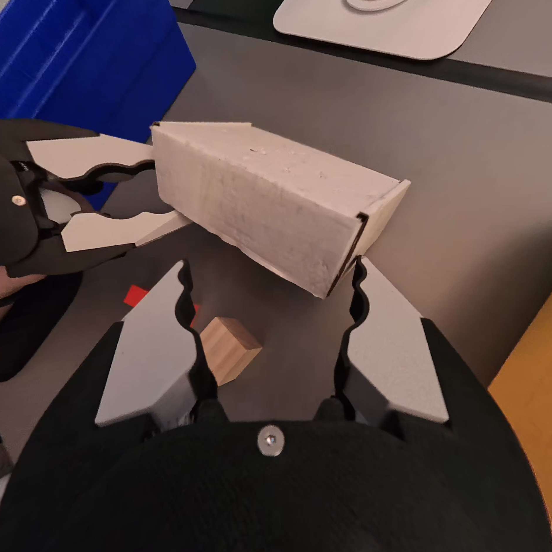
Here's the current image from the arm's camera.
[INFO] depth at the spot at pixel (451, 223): 19.7 centimetres
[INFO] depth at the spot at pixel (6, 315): 28.8 centimetres
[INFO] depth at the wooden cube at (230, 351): 18.3 centimetres
